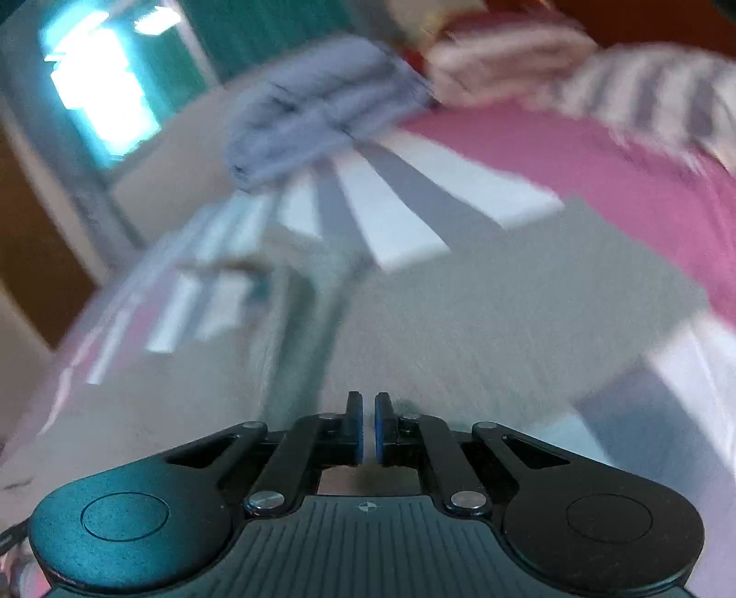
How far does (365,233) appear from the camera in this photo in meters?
0.386

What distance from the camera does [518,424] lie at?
0.161 metres

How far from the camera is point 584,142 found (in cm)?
37.7

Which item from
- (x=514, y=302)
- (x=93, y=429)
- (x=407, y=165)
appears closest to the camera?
(x=514, y=302)

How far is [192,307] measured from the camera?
44.8 centimetres

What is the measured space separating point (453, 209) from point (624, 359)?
0.247 metres

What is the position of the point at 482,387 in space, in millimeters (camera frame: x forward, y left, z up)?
(187, -65, -39)

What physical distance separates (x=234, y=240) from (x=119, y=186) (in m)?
1.500

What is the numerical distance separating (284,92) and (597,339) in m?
0.834

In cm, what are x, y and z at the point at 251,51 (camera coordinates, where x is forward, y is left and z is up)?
(127.1, 59.4, 134.5)

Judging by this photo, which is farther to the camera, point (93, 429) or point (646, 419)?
point (93, 429)

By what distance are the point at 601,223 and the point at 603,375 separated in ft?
0.538

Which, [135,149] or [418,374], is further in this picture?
[135,149]

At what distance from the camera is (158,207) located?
153.5 cm

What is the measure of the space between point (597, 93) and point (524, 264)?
0.441 metres

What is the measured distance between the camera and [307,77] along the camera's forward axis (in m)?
0.671

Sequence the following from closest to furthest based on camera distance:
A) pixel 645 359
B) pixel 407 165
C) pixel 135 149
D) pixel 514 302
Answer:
1. pixel 645 359
2. pixel 514 302
3. pixel 407 165
4. pixel 135 149

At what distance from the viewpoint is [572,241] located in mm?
241

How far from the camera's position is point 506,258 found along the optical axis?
0.256 metres

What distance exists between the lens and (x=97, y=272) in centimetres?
161.4

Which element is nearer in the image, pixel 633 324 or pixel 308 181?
pixel 633 324

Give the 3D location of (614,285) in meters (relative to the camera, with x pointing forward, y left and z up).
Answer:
(0.190, -0.166, 0.022)
